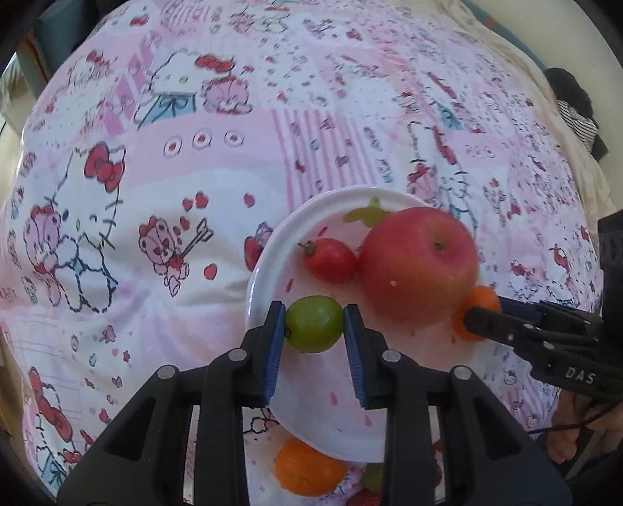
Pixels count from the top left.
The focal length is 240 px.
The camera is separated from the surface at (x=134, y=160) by 0.13 m.
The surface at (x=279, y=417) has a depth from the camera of 0.10 m.
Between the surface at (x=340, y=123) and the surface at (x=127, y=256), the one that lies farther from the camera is the surface at (x=340, y=123).
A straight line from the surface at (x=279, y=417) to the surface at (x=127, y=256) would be 0.13 m long.
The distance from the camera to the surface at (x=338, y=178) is 0.18 m.
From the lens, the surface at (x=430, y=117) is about 0.22 m away.
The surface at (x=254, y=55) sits 0.19 m from the camera.
